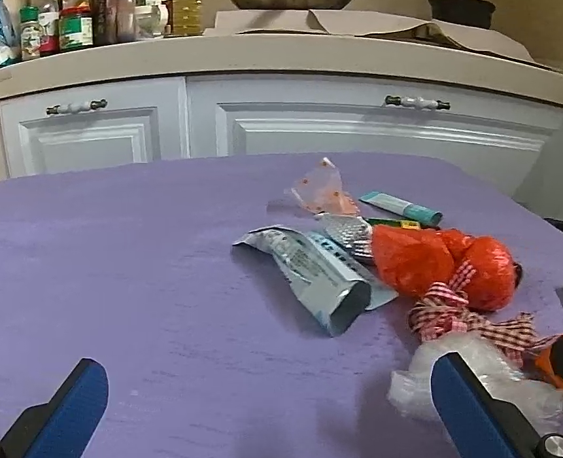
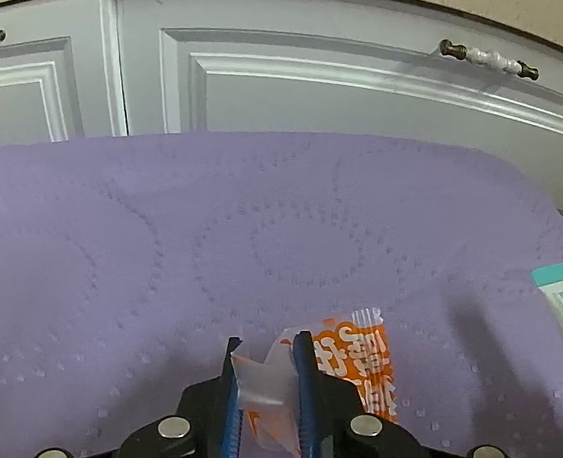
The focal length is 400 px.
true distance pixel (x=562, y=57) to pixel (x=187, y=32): 0.41 m
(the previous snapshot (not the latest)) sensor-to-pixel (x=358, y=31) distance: 0.63 m
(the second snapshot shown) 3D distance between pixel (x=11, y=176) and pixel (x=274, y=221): 0.19 m
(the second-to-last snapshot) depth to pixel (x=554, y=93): 0.61 m
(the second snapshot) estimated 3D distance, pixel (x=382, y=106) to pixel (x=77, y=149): 0.31 m
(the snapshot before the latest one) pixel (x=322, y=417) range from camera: 0.16 m
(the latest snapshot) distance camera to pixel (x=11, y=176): 0.24 m
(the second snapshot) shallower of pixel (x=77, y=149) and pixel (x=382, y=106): Pixel (x=77, y=149)
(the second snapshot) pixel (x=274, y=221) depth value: 0.22 m
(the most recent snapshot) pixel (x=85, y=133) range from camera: 0.43 m
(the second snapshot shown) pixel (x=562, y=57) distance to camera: 0.34 m
